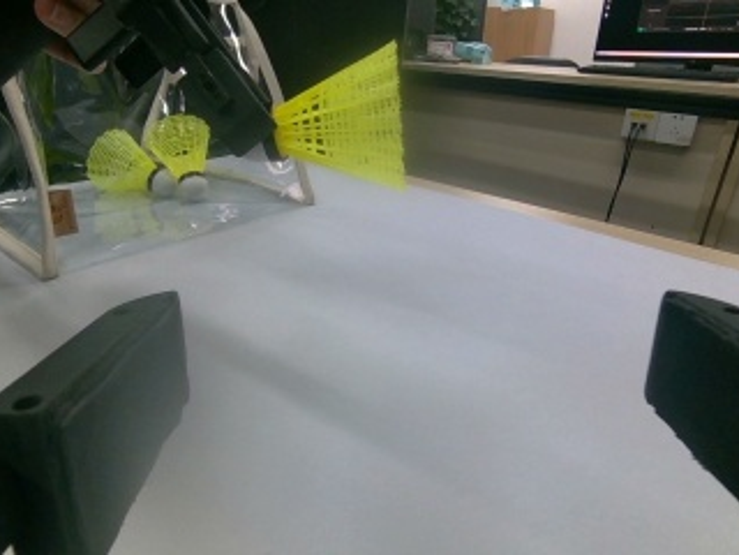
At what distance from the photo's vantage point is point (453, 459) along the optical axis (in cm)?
20.7

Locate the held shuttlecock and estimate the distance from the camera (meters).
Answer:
(345, 114), 0.215 meters

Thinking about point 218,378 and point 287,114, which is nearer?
point 287,114

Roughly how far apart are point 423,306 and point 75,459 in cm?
27.6

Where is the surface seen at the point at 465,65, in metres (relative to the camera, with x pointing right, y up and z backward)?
(0.257, 0.568, -1.342)

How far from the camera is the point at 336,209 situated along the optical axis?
500mm

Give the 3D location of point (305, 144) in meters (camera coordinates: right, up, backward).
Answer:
(-0.028, 0.059, -0.224)

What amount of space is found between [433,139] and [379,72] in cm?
135.5

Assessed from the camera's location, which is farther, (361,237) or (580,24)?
(580,24)

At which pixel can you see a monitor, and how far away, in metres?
(726, 28), 1.196 metres

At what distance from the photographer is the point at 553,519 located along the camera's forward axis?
182 mm

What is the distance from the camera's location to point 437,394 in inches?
9.60

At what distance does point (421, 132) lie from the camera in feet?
5.013

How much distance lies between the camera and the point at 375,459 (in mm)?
206

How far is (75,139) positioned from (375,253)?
247mm

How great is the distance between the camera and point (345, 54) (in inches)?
43.27

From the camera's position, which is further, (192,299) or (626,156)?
(626,156)

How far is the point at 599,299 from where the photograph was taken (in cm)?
33.8

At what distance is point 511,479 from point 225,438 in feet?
0.392
